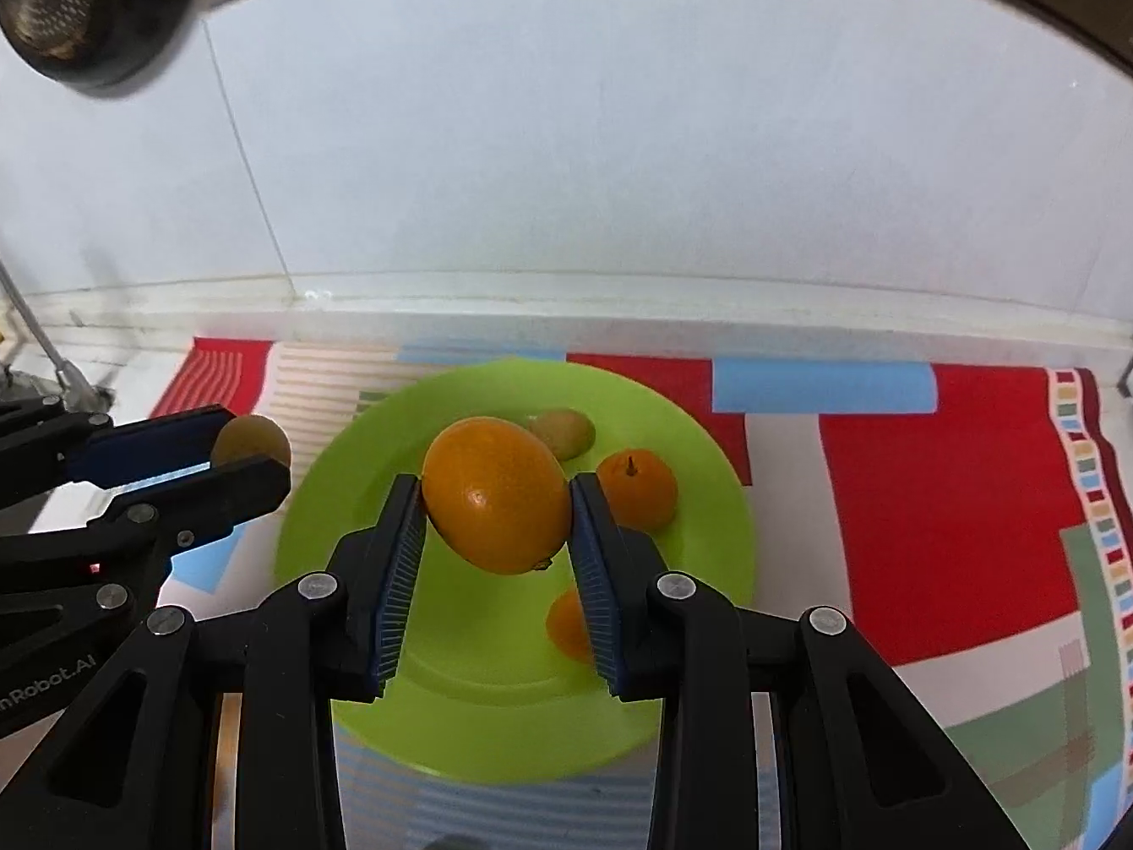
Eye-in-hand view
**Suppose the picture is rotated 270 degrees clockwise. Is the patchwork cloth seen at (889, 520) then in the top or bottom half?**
top

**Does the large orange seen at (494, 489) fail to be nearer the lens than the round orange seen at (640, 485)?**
no

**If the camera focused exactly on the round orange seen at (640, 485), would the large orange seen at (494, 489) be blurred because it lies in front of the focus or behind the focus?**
in front of the focus

